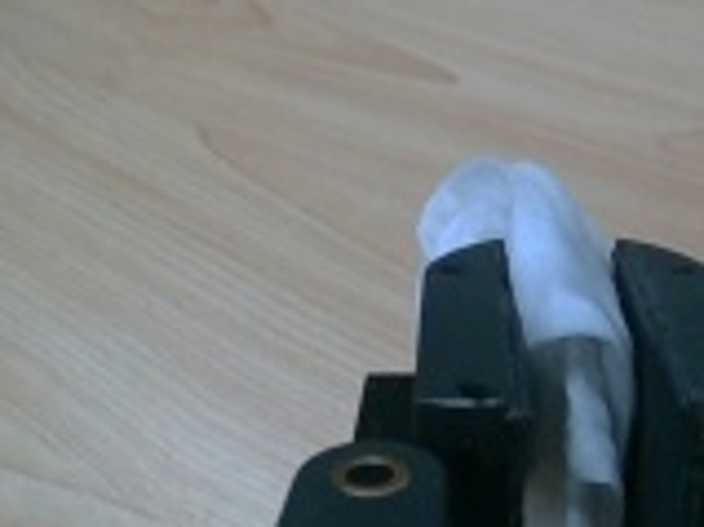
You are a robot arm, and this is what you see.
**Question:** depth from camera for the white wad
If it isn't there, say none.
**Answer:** around 103mm

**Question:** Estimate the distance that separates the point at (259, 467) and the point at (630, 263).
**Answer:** around 128mm

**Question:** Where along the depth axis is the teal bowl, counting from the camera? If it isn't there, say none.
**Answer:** none

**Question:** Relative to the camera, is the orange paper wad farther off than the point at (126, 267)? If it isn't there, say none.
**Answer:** none

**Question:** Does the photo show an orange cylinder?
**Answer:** nope

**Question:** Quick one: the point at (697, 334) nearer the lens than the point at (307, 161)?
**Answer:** yep

